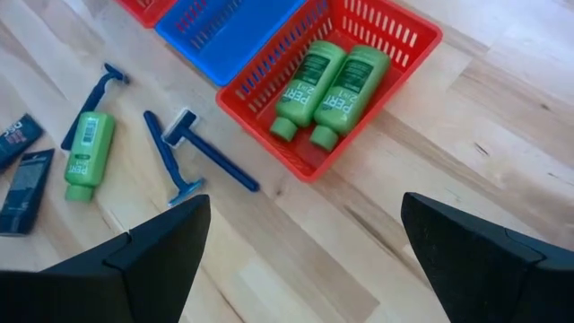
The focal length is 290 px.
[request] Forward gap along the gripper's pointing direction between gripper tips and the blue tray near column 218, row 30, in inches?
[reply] Approximately 10.3 in.
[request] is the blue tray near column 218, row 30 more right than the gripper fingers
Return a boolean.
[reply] False
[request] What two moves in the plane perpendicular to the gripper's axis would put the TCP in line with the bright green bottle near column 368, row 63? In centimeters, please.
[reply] Go 5.9 cm to the right and 4.6 cm up.
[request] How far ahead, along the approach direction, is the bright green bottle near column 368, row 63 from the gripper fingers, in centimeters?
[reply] About 16.7 cm.
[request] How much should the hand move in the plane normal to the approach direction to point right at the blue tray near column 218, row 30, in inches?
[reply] The sideways and vertical offset from the gripper's axis to the blue tray near column 218, row 30 is 3.4 in to the left and 3.0 in up.
